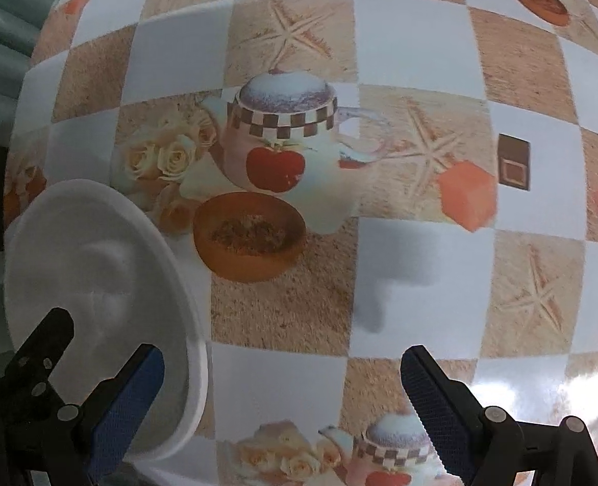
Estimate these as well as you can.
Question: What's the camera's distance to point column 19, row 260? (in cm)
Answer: 11.7 cm.

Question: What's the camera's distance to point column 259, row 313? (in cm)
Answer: 14.3 cm.

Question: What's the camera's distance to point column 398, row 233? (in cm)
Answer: 13.4 cm.

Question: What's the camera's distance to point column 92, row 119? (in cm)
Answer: 15.3 cm.

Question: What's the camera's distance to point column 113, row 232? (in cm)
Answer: 14.2 cm.

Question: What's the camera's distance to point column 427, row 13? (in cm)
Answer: 12.7 cm.

